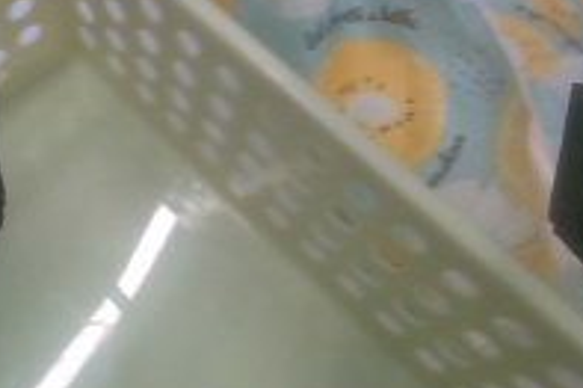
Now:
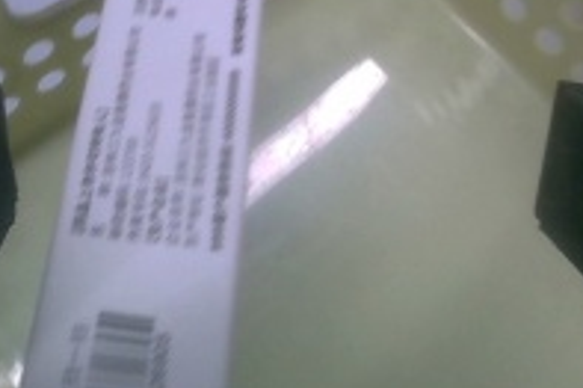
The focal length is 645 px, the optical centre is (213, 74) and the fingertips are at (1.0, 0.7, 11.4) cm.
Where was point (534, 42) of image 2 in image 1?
[201, 152]
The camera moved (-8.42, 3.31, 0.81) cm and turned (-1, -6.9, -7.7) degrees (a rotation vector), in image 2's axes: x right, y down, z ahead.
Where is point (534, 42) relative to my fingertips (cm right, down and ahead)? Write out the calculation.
Match in image 1: (201, 152)
Lens distortion: small
Without the rotation = (201, 152) rotated by (1, 6.9, 7.7) degrees = (269, 144)
Shift in x = 269 - 534 = -265 px
Pixels from centre = 269 - 213 = 56 px
Depth = (focal length * move right - pixels from centre * move ahead) / shift = (645 * (-8.42) - 56 * 0.81) / (-265) = (-5430.9 - 45.36) / (-265) = -5476.26 / (-265) = 20.7 cm
Right of the camera = (x - centre x) * depth / focal length = (534 - 213) * 20.7 / 645 = 10.3 cm
Down from the camera = (y - centre y) * depth / focal length = (42 - 74) * 20.7 / 645 = -1.0 cm
Offset = (right, down, depth) - fingertips = (10.3, -1.0, 20.7) - (1.0, 0.7, 11.4) = (9.3, -1.7, 9.3) cm
Between the fingers? no
